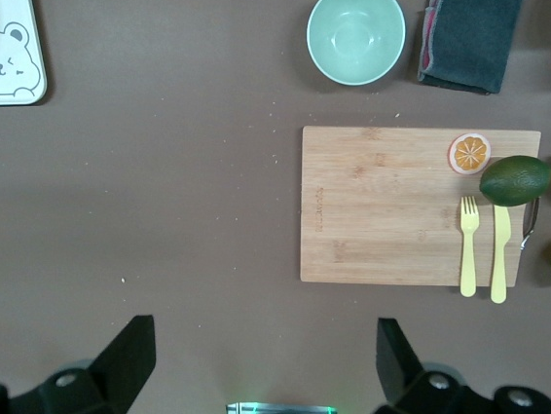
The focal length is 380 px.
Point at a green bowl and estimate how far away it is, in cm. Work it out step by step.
Pixel: (356, 31)
Edge pixels: (307, 33), (405, 33)
Size in pixels = 405 - 307 = 98 px
Actual size: about 12.0 cm
Depth = focal length * actual size / size in pixels = 380 * 12.0 / 98 = 46.5 cm
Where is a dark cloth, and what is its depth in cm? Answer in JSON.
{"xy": [473, 27], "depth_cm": 48.0}
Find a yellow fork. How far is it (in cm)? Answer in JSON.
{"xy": [469, 247], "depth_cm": 55.5}
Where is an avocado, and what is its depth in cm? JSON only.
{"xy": [515, 180], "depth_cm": 47.2}
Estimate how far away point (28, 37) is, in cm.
52.7
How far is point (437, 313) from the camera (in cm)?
59.9
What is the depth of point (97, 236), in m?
0.598
